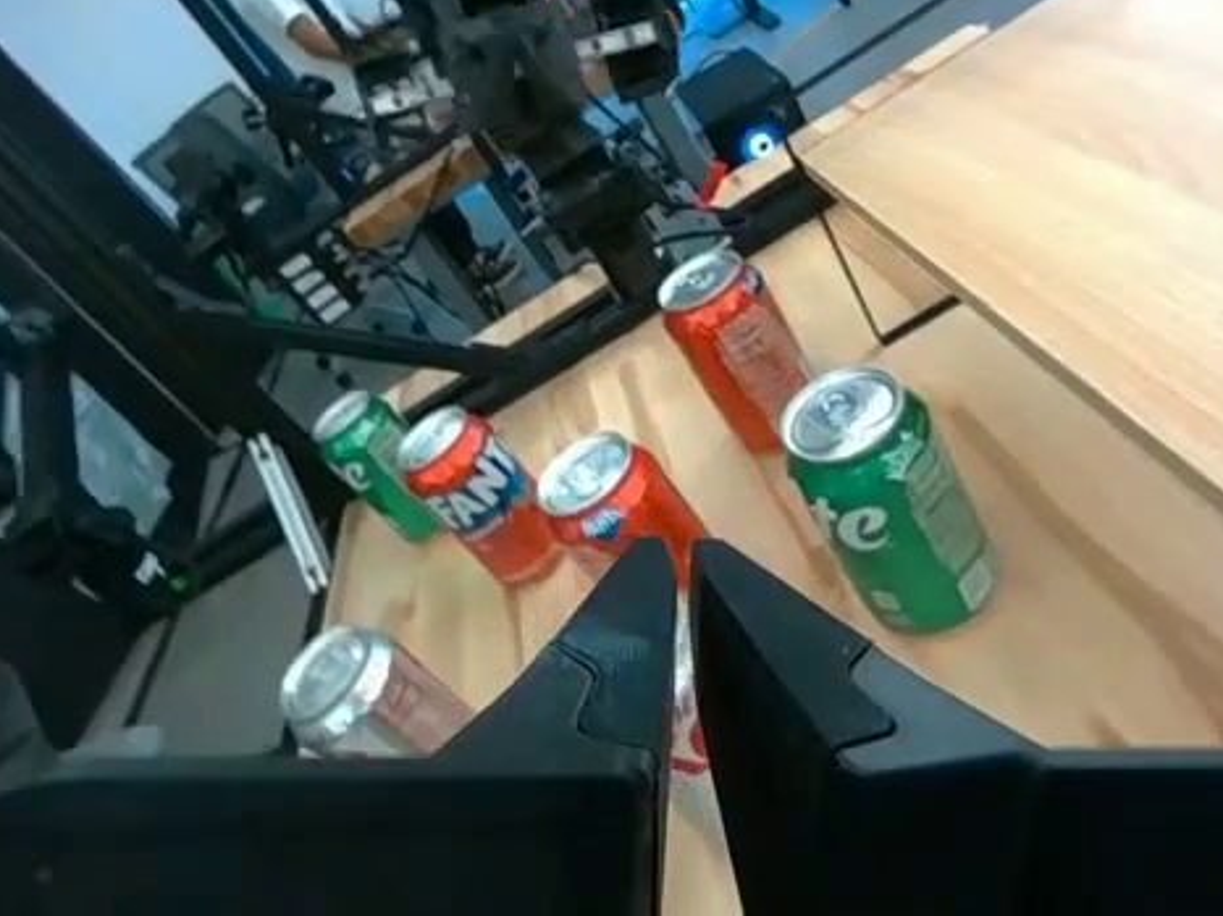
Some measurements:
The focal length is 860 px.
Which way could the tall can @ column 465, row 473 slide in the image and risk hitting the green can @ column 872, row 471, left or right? right
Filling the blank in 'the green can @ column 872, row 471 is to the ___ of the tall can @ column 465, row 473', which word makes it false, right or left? left
